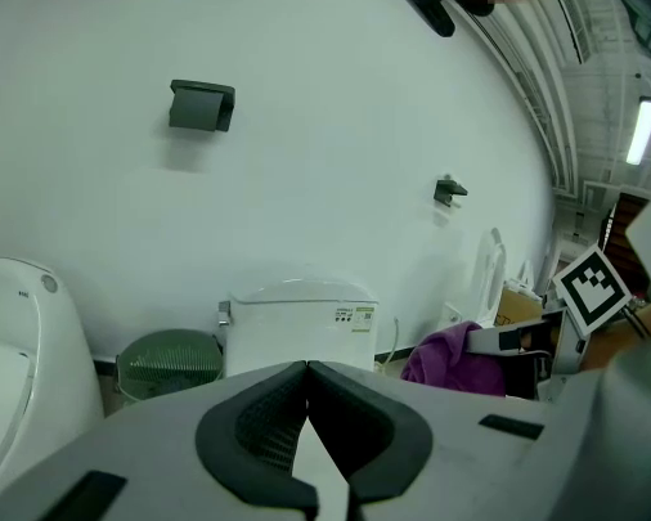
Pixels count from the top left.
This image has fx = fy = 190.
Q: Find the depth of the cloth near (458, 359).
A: approximately 19.5 centimetres
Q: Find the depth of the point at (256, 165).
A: approximately 58.5 centimetres
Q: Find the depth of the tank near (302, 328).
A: approximately 42.8 centimetres
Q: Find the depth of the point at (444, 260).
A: approximately 116.0 centimetres
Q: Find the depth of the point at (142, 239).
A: approximately 48.0 centimetres
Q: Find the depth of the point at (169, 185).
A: approximately 48.3 centimetres
